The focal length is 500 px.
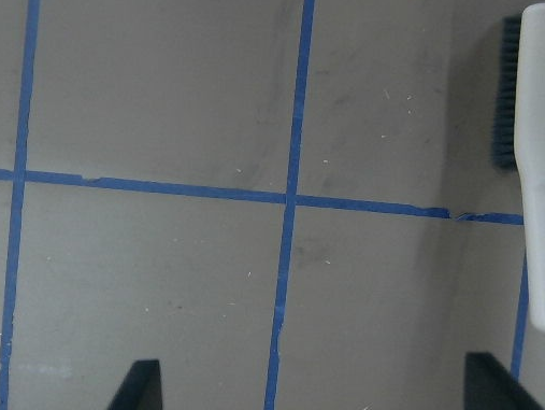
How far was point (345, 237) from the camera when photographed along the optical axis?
470 millimetres

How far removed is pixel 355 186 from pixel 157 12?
9.37 inches

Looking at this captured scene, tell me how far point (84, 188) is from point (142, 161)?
0.057 meters

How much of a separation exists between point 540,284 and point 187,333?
306 mm

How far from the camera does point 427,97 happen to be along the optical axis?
1.519 feet

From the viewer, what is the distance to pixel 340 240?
470 millimetres

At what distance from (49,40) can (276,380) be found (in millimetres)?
372

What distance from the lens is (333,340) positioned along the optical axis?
478mm

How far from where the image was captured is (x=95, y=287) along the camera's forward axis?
17.98 inches

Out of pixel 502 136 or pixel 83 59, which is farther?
pixel 502 136

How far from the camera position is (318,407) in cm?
48.4

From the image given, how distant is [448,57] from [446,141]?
0.078 m

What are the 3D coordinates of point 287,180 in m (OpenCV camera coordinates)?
(0.014, -0.023, 0.461)

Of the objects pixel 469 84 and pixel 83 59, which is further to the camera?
pixel 469 84

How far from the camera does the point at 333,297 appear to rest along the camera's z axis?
1.557 feet

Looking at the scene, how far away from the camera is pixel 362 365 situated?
483 millimetres

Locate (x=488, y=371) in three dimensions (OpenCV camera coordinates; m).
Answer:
(0.057, 0.044, 0.133)

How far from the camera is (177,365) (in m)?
0.469

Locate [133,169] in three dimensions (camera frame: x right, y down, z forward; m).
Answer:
(-0.125, -0.032, 0.449)

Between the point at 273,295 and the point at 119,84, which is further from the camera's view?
the point at 273,295

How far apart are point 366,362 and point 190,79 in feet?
1.023
